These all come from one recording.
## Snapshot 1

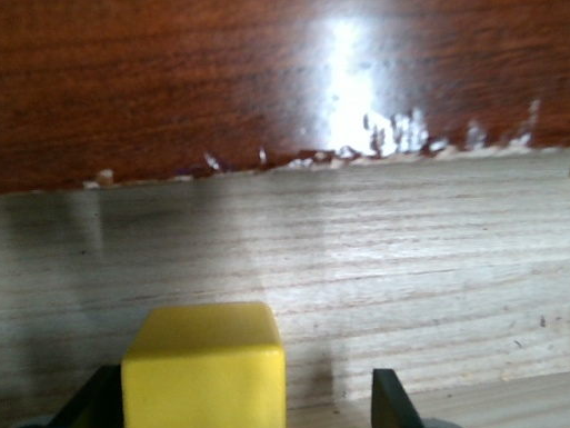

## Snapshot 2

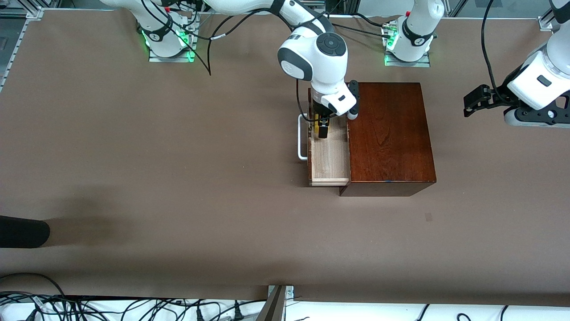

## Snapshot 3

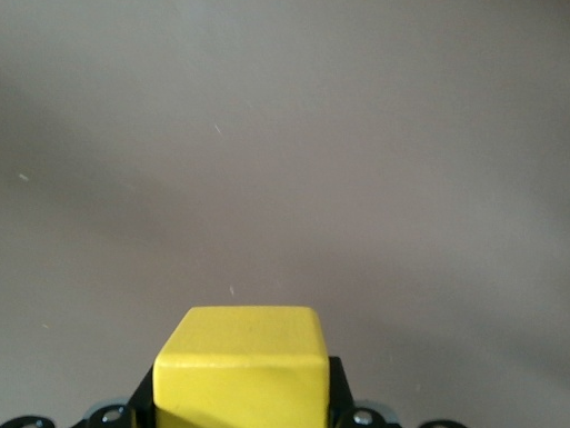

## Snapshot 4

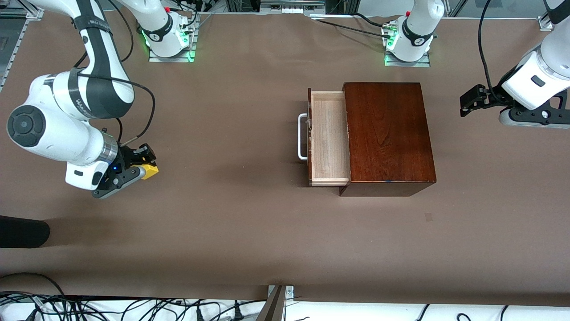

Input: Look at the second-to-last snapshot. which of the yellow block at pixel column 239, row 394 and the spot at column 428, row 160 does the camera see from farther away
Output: the spot at column 428, row 160
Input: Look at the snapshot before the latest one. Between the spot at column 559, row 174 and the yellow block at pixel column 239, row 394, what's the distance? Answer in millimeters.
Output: approx. 334 millimetres
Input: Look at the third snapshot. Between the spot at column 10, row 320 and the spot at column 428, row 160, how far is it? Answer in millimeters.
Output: approx. 421 millimetres
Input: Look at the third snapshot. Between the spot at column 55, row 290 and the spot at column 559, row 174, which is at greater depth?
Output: the spot at column 55, row 290
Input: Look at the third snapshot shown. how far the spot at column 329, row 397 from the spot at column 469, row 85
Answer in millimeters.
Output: approx. 297 millimetres
